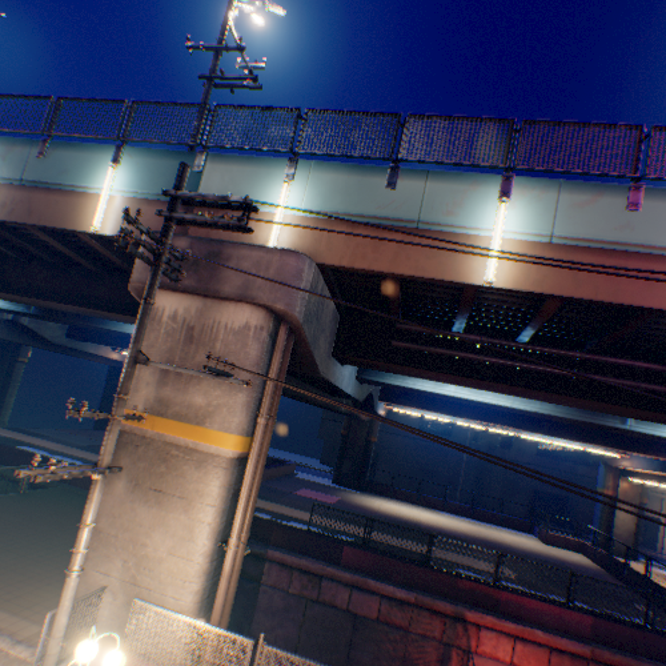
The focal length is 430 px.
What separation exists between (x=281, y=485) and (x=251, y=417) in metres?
24.4

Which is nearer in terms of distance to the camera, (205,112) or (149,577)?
(149,577)

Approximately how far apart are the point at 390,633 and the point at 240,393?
1251cm

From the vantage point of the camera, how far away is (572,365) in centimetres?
1178

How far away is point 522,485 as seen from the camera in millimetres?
44714

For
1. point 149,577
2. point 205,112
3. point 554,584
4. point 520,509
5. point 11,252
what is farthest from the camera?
point 520,509

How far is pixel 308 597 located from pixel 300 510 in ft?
27.8

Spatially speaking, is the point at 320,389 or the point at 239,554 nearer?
the point at 239,554

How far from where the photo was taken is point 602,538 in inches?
1300

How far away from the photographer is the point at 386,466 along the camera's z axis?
47754mm

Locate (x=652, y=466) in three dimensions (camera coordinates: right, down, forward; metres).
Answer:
(20.25, 8.59, 26.69)

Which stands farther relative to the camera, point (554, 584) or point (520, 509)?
point (520, 509)

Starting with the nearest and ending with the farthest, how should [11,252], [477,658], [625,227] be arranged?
1. [625,227]
2. [477,658]
3. [11,252]

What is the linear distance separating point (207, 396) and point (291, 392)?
5.60 meters

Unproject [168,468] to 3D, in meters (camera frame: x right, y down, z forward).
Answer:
(-3.55, 2.93, 8.91)

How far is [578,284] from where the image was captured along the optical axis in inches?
352

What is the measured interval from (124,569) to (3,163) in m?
11.9

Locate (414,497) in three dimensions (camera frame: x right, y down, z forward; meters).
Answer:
(7.22, 14.62, 36.61)

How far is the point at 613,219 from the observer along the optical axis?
29.8ft

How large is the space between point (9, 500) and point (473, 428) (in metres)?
42.8

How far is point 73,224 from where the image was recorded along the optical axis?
11803 millimetres

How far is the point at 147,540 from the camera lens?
8.62 metres

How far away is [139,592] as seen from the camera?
27.5ft
